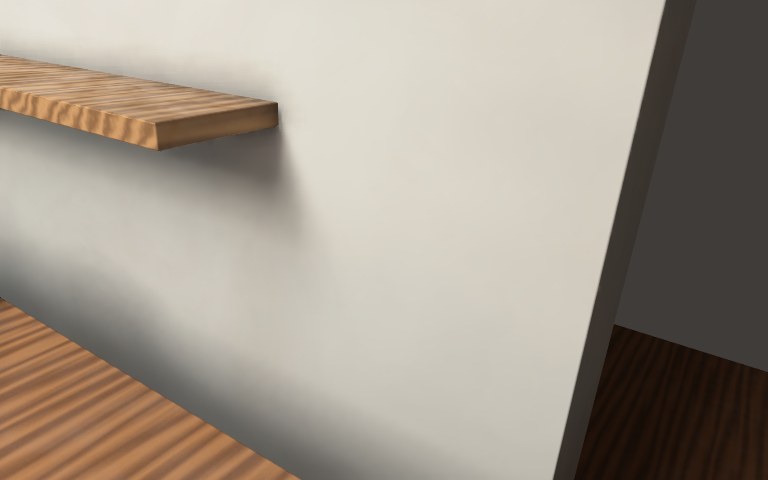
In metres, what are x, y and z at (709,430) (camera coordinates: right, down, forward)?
(0.936, 0.548, 1.543)

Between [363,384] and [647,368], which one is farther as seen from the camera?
[647,368]

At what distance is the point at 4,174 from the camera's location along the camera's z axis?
97.6 centimetres

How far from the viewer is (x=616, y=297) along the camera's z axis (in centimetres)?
61.5

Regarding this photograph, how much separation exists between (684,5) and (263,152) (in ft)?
1.408

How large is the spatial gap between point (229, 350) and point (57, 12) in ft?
1.704

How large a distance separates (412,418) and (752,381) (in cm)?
167.2

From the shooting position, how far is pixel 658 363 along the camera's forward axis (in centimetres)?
183.2

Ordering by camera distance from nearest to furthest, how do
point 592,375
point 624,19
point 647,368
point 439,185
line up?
point 624,19 → point 439,185 → point 592,375 → point 647,368

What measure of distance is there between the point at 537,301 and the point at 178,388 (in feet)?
2.126

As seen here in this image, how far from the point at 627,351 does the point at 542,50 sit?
173.8cm

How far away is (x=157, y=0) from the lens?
61.8cm

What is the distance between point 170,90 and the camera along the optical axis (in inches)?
23.86

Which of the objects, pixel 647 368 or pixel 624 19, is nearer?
pixel 624 19

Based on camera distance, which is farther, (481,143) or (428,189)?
(428,189)

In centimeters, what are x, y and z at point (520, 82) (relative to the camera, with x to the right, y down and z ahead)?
(10.8, -12.5, 42.5)

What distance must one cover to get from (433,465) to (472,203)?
0.321 metres

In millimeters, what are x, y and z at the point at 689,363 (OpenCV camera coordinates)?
(1048, 424, 1841)

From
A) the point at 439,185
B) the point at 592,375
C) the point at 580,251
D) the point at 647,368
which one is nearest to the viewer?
the point at 580,251

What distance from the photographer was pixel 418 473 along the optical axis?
2.075 feet

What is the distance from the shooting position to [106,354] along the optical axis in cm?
98.3

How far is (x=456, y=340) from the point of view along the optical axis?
540 millimetres

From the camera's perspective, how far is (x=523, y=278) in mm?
478
